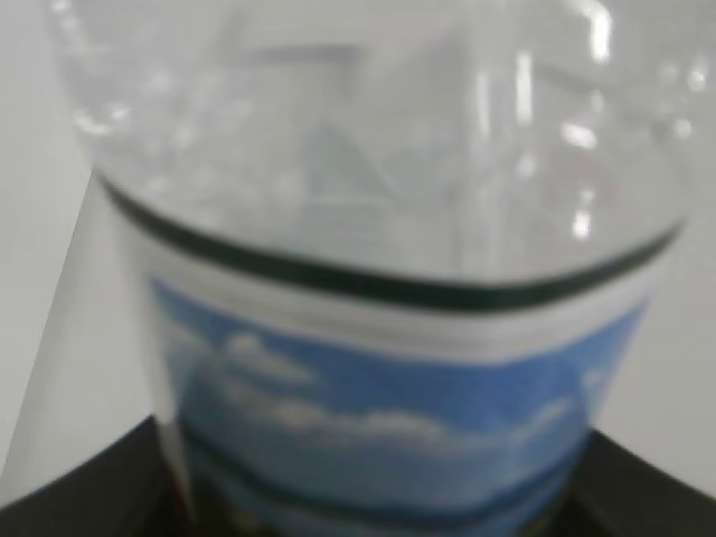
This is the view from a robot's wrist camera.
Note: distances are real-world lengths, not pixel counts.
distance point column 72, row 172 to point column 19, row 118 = 7 cm
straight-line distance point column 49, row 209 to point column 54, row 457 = 17 cm
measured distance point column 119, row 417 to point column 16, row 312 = 10 cm
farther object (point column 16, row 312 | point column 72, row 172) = Point column 72, row 172
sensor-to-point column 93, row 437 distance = 37 cm
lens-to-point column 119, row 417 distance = 38 cm
